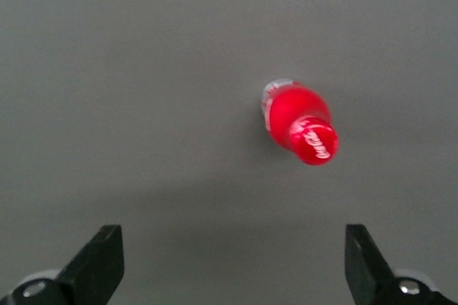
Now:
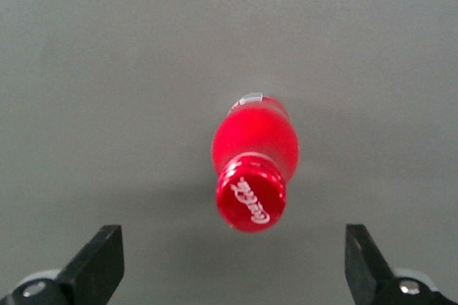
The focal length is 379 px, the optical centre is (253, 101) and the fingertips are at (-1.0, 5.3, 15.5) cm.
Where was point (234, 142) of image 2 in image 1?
[290, 111]
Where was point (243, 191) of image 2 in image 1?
[312, 138]
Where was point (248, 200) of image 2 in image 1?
[315, 143]
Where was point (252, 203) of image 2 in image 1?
[318, 145]
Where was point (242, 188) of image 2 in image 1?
[311, 136]
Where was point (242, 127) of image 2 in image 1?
[292, 100]
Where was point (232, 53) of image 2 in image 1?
[263, 49]
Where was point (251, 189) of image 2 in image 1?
[317, 136]
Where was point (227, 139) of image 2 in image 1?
[281, 110]
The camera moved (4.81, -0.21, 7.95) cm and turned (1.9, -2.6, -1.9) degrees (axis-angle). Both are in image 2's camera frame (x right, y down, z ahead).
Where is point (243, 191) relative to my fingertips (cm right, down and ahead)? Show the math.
Same point in image 1: (312, 138)
Lens distortion: small
Without the rotation = (312, 138) rotated by (-1.9, 2.6, 1.9) degrees = (329, 153)
Shift in x = 329 - 243 = 86 px
Pixels from centre = 329 - 253 = 76 px
Depth = (focal length * move right - pixels from centre * move ahead) / shift = (379 * 4.81 - 76 * 7.95) / 86 = (1822.99 - 604.2) / 86 = 1218.79 / 86 = 14.2 cm
Right of the camera = (x - centre x) * depth / focal length = (243 - 253) * 14.2 / 379 = -0.4 cm
Down from the camera = (y - centre y) * depth / focal length = (191 - 101) * 14.2 / 379 = 3.4 cm
From the fingertips = (right, down, depth) - fingertips = (-0.4, 3.4, 14.2) - (-1.0, 5.3, 15.5) = (0.6, -1.9, -1.3) cm
Would closing now pinch that exact spot? no
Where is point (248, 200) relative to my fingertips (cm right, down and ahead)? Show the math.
Same point in image 1: (315, 143)
Lens distortion: small
Without the rotation = (315, 143) rotated by (-1.9, 2.6, 1.9) degrees = (331, 159)
Shift in x = 331 - 248 = 83 px
Pixels from centre = 331 - 253 = 78 px
Depth = (focal length * move right - pixels from centre * move ahead) / shift = (379 * 4.81 - 78 * 7.95) / 83 = (1822.99 - 620.1) / 83 = 1202.89 / 83 = 14.5 cm
Right of the camera = (x - centre x) * depth / focal length = (248 - 253) * 14.5 / 379 = -0.2 cm
Down from the camera = (y - centre y) * depth / focal length = (200 - 101) * 14.5 / 379 = 3.8 cm
From the fingertips = (right, down, depth) - fingertips = (-0.2, 3.8, 14.5) - (-1.0, 5.3, 15.5) = (0.8, -1.5, -1.0) cm
Would closing now pinch that exact spot? maybe
